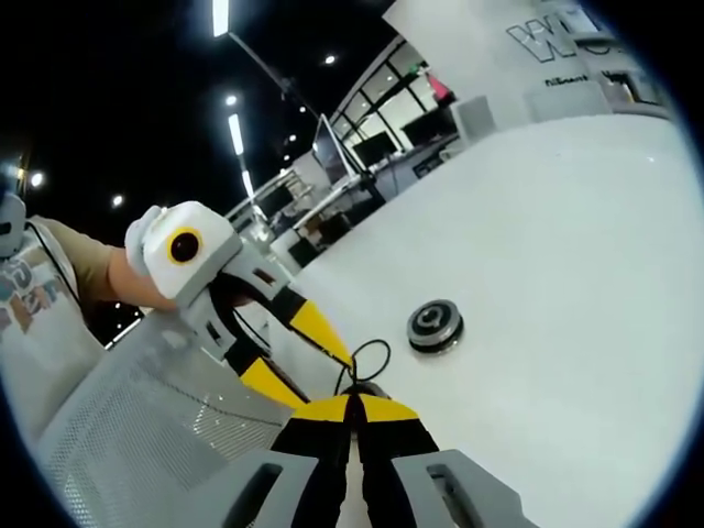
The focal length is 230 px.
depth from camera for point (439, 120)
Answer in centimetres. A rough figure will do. 205
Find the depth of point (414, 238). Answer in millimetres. 343
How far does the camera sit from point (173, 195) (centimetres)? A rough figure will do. 253
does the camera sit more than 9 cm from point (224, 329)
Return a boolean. true
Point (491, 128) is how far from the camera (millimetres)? 1215
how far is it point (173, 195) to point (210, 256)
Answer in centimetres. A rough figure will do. 375
